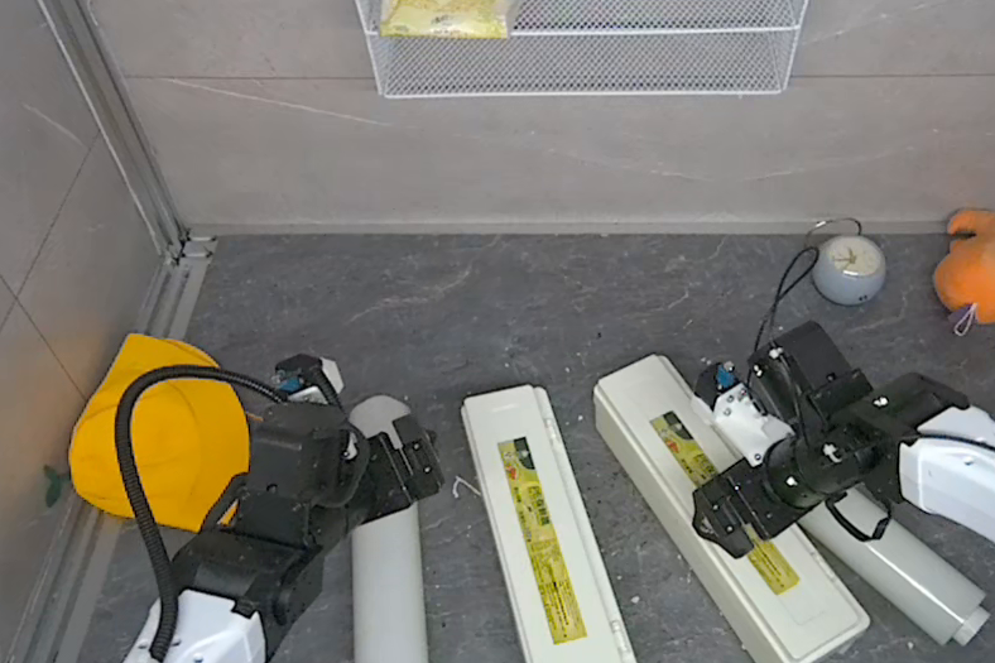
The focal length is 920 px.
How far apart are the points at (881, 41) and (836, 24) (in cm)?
5.5
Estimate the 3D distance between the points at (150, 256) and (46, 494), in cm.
38.4
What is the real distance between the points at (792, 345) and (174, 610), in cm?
45.6
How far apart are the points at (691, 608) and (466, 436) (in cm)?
28.1
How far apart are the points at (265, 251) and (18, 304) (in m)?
0.33
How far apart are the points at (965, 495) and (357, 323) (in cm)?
76.8
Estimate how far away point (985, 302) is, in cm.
107.9
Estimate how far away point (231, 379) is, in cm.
70.8
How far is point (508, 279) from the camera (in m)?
1.19
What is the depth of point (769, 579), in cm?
83.2
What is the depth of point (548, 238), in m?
1.22
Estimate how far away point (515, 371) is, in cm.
109.0
